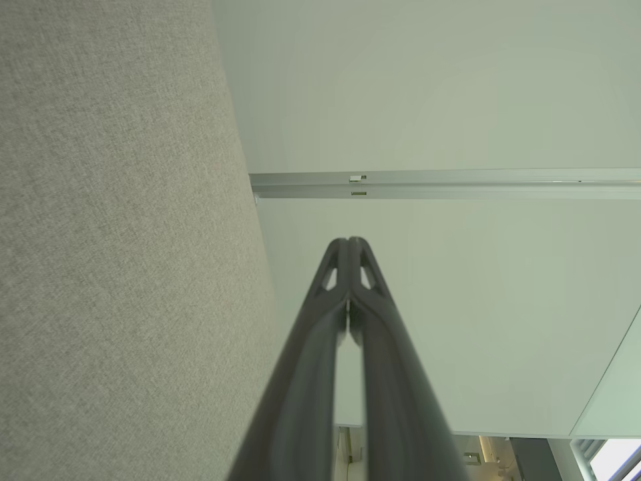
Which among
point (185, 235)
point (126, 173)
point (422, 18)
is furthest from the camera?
point (422, 18)

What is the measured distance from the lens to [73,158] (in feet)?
0.548

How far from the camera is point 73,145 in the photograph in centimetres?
16.7

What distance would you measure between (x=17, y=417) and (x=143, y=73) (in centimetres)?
20.3

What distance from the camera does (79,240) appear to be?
6.82 inches

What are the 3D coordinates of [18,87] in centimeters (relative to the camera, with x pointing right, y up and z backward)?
(-13.1, 6.6, -13.9)

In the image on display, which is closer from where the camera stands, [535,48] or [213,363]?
[213,363]

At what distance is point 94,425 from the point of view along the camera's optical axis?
184 mm

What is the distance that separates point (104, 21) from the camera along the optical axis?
18.2cm

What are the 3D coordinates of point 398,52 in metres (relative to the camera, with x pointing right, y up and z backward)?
(0.128, 0.307, -0.514)

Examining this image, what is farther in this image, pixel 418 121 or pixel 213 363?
pixel 418 121

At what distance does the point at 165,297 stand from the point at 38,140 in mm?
128

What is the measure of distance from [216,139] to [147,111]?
10.2cm

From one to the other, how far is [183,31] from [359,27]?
13.77 inches

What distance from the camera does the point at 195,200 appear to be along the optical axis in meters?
0.281

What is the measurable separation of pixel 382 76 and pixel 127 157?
1.513 feet

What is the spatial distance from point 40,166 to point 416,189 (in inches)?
23.45

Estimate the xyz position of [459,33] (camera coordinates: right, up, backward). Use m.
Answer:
(0.224, 0.337, -0.502)

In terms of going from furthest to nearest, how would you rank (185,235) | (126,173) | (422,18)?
(422,18) > (185,235) > (126,173)

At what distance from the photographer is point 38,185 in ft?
0.493

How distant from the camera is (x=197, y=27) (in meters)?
0.282

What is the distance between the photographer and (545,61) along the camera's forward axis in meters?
0.518
